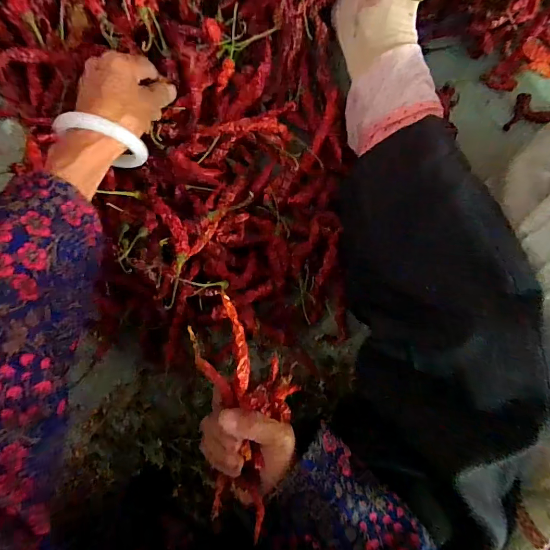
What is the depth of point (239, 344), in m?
0.29
